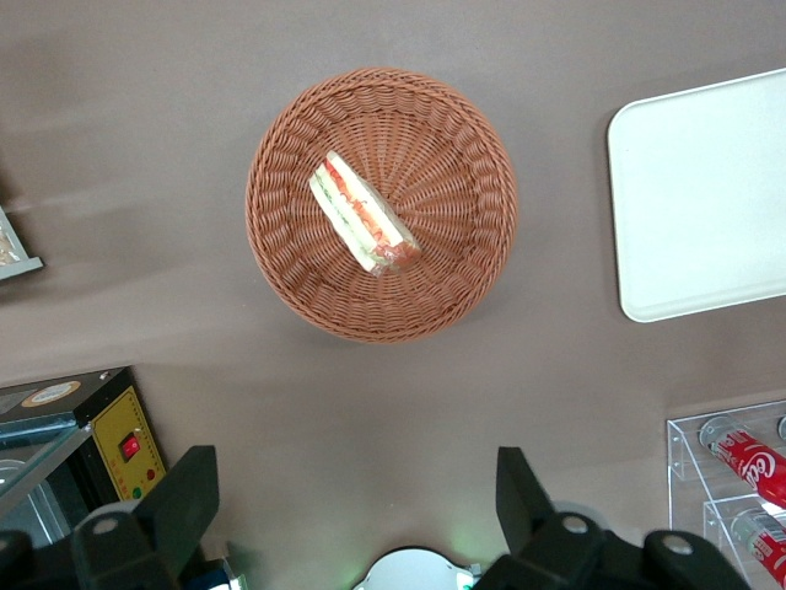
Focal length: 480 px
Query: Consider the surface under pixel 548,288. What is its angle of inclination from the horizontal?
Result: roughly 0°
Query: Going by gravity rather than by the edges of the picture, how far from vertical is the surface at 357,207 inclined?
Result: roughly 48°
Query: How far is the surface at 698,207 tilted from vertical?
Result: roughly 90°
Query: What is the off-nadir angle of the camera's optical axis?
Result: roughly 16°
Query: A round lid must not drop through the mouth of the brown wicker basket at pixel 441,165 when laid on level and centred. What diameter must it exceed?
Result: roughly 27.3 cm
